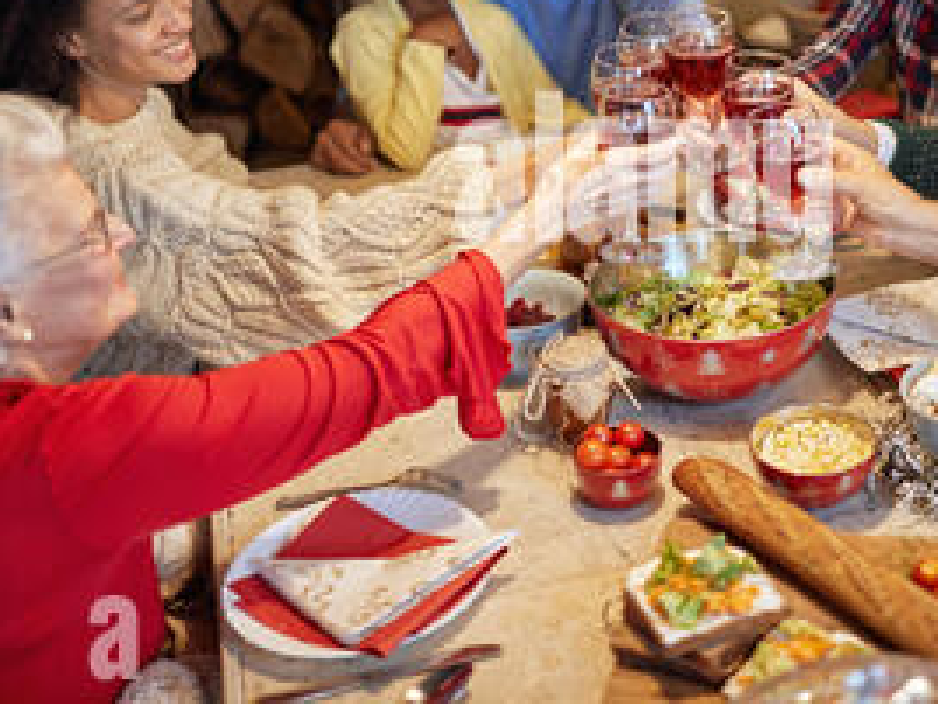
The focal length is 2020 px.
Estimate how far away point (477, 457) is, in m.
2.17
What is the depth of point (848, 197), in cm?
236.9
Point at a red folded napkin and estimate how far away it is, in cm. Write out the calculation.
Location: (355, 541)
Endpoints: (232, 586), (505, 551)
Apparent span = √((505 - 232)² + (586 - 551)²) = 275 px
Physical span ≈ 27.6 cm
Depth = focal length × physical span / apparent span = 2020 × 27.6 / 275 = 202.7 cm
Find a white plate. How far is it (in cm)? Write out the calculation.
Location: (393, 509)
Endpoints: (225, 611), (477, 516)
Apparent span = √((477 - 225)² + (611 - 516)²) = 269 px
Physical span ≈ 27.4 cm
Depth = focal length × physical span / apparent span = 2020 × 27.4 / 269 = 205.8 cm
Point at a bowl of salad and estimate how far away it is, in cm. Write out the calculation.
Location: (712, 309)
Endpoints: (593, 309), (831, 309)
Apparent span = 831 - 593 = 238 px
Physical span ≈ 26.2 cm
Depth = focal length × physical span / apparent span = 2020 × 26.2 / 238 = 222.4 cm
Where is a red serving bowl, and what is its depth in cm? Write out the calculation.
Location: (705, 355)
Endpoints: (593, 281), (810, 355)
Apparent span = √((810 - 593)² + (355 - 281)²) = 229 px
Physical span ≈ 24.6 cm
Depth = focal length × physical span / apparent span = 2020 × 24.6 / 229 = 217.0 cm
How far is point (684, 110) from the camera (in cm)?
234.4
